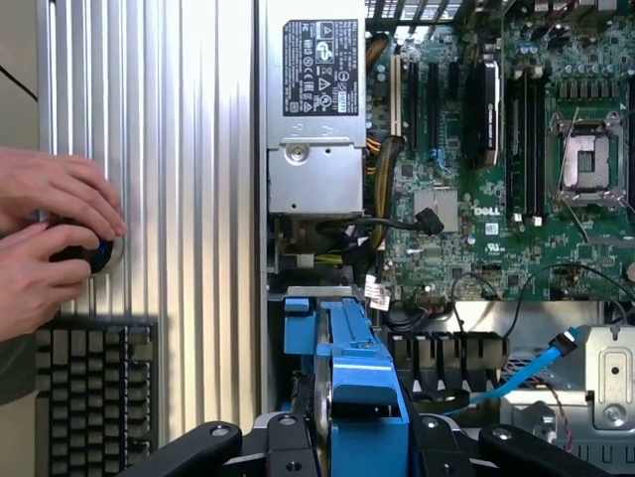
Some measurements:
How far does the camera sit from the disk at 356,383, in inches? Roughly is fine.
4 inches
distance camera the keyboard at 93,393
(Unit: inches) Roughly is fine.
16 inches
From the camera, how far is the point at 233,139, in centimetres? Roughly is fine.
44 centimetres
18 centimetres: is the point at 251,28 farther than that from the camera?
Yes
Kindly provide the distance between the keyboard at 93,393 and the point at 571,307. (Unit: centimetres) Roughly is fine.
52 centimetres
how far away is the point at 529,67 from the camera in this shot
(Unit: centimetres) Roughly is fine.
39 centimetres
